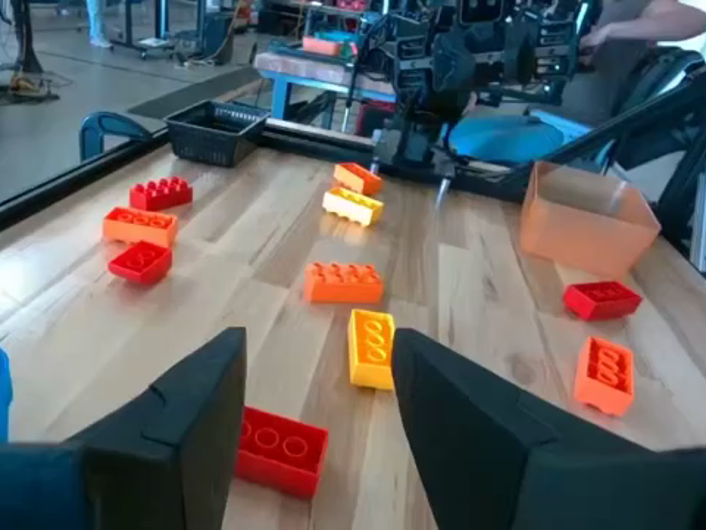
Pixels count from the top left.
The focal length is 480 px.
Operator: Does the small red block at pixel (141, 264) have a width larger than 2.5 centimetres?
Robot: yes
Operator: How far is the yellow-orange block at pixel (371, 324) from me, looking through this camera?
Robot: I'd estimate 36.2 centimetres.
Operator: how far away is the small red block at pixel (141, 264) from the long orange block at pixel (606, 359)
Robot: 37.4 centimetres or so.
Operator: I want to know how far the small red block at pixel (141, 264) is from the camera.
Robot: Its depth is about 39.2 centimetres.
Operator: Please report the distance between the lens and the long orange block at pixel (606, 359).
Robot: Estimated at 36.4 centimetres.
